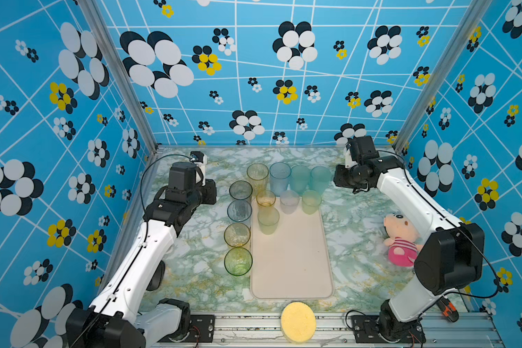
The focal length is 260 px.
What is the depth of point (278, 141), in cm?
125.3
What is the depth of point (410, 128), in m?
1.13
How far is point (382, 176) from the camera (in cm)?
59.5
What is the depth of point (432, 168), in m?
1.03
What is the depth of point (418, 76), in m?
0.99
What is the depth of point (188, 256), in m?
0.90
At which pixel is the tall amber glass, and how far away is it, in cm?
(258, 179), 93.3 cm
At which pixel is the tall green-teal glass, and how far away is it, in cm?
(317, 181), 99.0 cm
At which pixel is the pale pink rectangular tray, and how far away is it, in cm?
(286, 267), 85.8 cm
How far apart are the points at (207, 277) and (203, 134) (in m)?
0.65
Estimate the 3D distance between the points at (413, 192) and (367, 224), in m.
0.47
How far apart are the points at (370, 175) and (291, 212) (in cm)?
43.2
